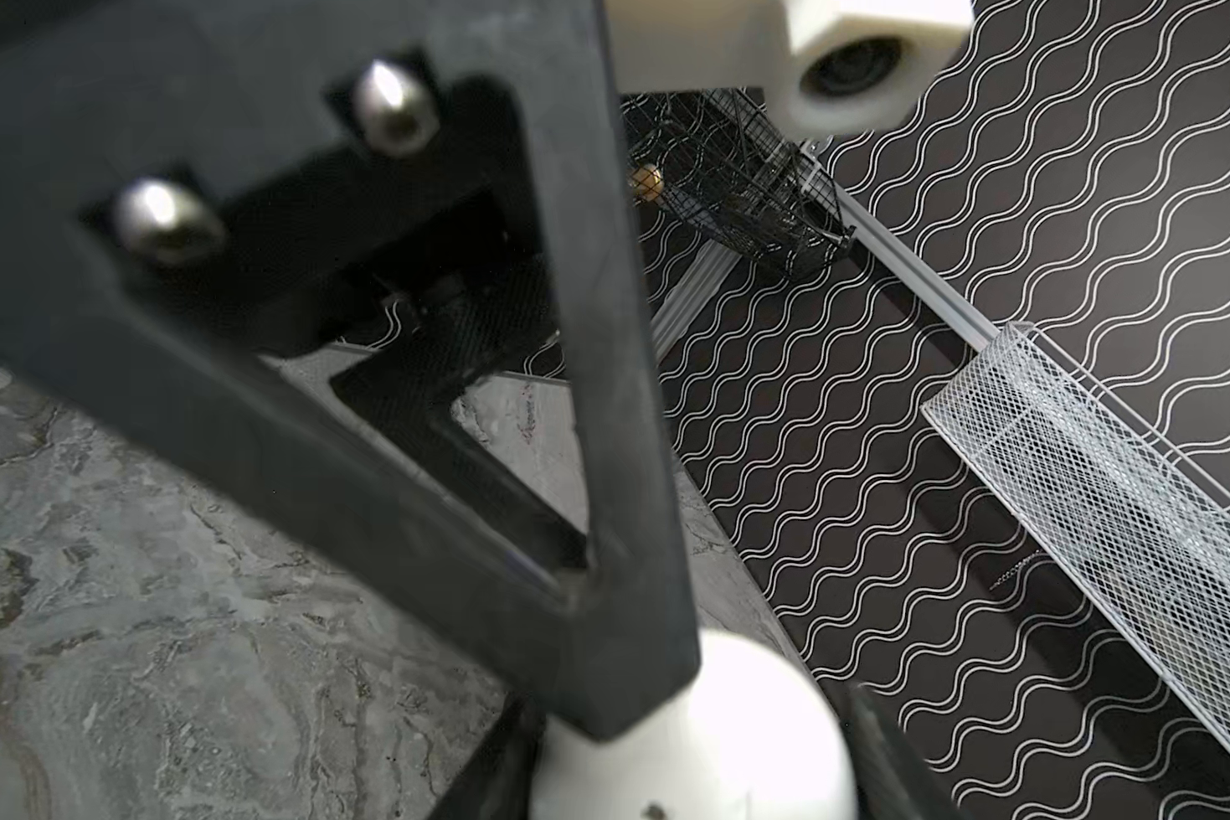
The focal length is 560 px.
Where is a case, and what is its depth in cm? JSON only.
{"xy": [727, 784], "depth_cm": 7.4}
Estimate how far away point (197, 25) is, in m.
0.047
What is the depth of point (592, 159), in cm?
5.6
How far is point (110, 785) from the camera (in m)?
0.262
